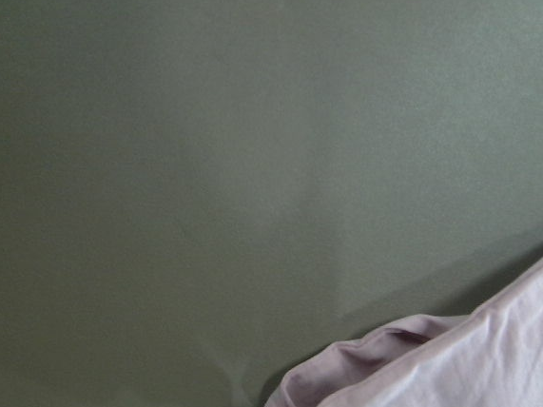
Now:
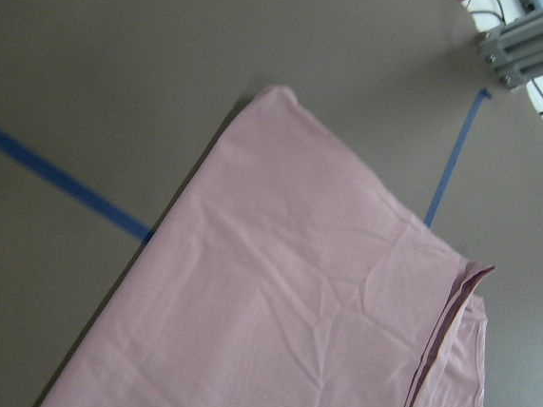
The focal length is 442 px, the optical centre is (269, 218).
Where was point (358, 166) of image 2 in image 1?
out of view
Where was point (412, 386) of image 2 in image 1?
out of view
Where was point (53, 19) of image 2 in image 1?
out of view
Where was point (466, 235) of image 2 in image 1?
out of view
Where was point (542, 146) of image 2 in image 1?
out of view
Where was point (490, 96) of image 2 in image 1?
out of view
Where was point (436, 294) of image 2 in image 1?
out of view
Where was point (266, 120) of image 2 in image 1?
out of view
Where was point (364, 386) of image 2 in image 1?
out of view
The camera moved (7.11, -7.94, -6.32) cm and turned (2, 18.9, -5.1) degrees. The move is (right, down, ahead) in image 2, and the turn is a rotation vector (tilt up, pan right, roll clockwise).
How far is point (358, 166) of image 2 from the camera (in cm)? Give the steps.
Match in image 1: out of view, so can't triangulate
Estimated depth ≈ 32.6 cm
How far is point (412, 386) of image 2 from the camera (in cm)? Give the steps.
Match in image 1: out of view, so can't triangulate
Estimated depth ≈ 34.9 cm
